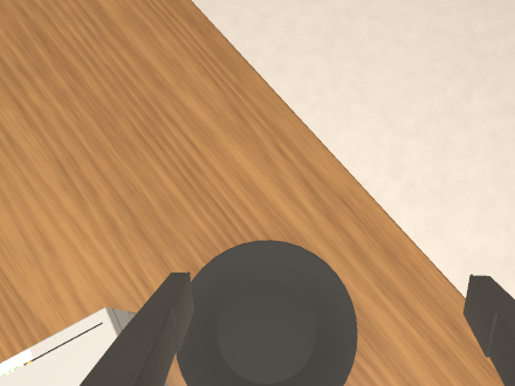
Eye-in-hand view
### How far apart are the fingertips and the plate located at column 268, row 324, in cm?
roughly 28.8 centimeters

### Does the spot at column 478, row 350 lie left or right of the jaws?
right

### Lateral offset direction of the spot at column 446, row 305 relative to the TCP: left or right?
right

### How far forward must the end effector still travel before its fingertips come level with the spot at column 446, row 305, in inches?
roughly 9.3 inches

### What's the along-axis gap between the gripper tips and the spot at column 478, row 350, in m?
roughly 0.210 meters

